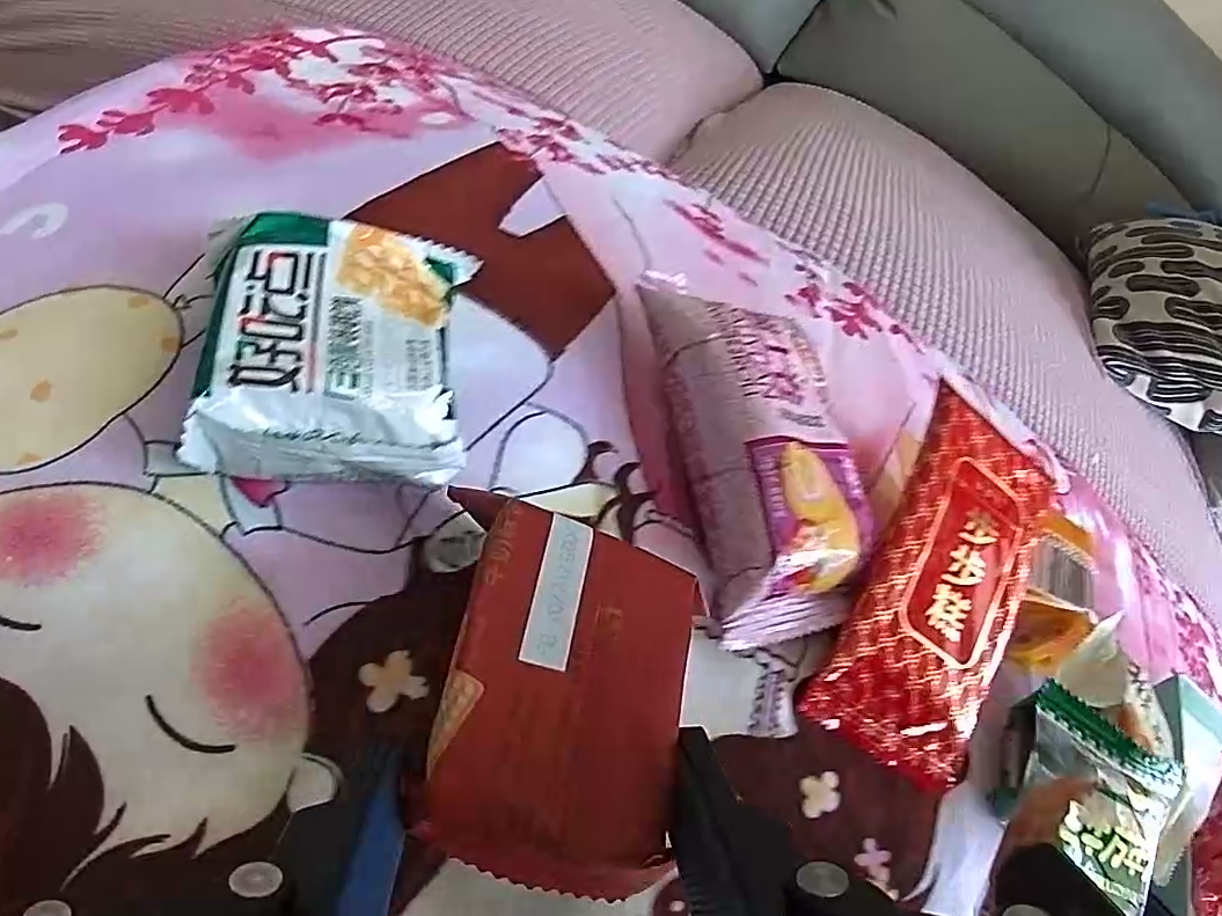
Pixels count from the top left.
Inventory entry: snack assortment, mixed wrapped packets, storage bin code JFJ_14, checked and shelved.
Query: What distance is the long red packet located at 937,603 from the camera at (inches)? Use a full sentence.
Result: The long red packet located at 937,603 has a depth from the camera of 6.9 in.
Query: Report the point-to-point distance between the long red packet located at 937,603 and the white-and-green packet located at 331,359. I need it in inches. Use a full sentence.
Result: Between the long red packet located at 937,603 and the white-and-green packet located at 331,359, the distance is 6.6 in.
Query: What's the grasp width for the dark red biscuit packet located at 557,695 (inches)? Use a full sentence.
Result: The real-world width of the dark red biscuit packet located at 557,695 is close to 1.5 in.
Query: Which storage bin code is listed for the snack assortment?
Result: JFJ_14
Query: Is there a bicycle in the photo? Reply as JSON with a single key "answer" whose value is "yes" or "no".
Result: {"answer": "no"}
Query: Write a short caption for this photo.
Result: Assorted wrapped snacks lie on a pink cartoon-print cloth beside a sofa.
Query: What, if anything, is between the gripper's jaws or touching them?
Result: A dark red packet with a white label strip is between the gripper's jaws.
